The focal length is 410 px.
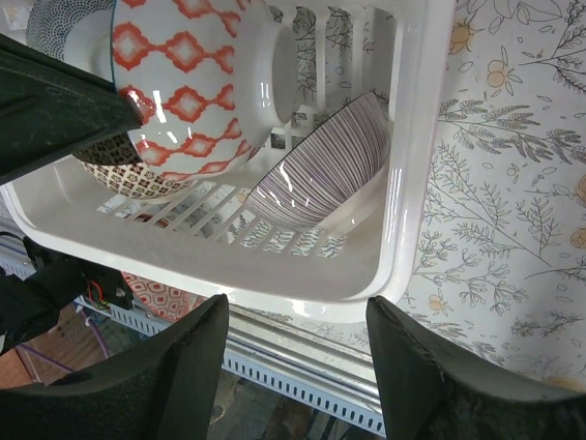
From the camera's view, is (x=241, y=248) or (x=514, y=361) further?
(x=514, y=361)

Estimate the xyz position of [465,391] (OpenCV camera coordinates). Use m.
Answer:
(0.026, 0.026, 0.061)

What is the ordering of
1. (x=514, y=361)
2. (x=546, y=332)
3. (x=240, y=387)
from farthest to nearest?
(x=240, y=387) → (x=514, y=361) → (x=546, y=332)

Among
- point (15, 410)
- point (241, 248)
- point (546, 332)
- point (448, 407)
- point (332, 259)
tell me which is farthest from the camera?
point (546, 332)

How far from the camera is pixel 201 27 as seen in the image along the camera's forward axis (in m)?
0.16

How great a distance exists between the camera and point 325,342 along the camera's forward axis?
46.3 centimetres

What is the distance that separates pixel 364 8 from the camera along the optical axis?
0.928 ft

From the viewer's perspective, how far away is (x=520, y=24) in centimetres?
25.3

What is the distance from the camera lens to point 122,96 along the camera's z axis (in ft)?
0.55

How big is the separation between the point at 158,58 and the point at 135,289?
352mm

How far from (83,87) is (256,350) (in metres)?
0.42

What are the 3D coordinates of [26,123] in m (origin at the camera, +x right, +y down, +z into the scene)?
(-0.107, -0.039, 0.162)

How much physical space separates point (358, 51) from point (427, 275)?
0.20m

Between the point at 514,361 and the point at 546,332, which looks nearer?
the point at 546,332

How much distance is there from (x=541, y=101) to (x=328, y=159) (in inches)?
6.22

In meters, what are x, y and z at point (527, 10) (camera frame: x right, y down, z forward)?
(0.145, -0.129, 0.248)

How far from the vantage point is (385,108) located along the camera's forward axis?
31.1cm

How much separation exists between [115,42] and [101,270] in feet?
1.56

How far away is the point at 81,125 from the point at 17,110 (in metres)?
0.02

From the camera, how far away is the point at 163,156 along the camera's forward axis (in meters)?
0.18

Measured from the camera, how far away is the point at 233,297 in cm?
26.1

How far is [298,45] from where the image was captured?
316mm

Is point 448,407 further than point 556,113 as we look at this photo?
No
